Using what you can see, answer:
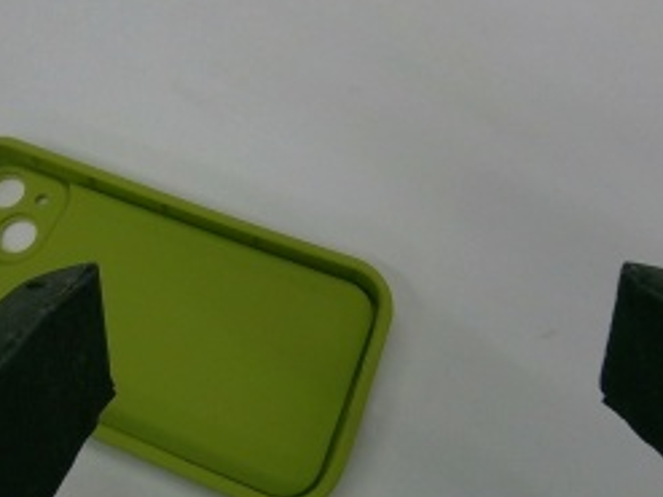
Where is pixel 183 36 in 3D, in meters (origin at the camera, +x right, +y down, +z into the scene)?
(-0.060, -0.086, 0.233)

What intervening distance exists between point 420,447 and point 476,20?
0.563ft

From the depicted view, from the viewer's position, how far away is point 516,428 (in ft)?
0.575

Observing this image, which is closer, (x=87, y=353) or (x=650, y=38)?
(x=87, y=353)

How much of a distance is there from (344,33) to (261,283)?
114 mm

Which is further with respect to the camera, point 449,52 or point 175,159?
point 449,52

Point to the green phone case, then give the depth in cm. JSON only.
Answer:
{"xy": [191, 321], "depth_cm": 18.1}

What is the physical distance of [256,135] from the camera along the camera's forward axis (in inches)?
8.44

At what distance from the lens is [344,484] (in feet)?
0.544

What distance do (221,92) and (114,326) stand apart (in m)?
0.098

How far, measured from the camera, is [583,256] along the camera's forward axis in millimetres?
201

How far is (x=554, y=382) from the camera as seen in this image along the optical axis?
0.182m

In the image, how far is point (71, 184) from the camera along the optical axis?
0.655 feet

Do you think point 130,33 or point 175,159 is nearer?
point 175,159

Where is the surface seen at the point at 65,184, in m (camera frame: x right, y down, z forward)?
(-0.093, -0.023, 0.199)

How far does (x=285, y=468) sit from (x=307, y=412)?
17 mm

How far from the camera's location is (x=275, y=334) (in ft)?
0.593

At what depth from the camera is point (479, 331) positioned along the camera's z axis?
0.187m
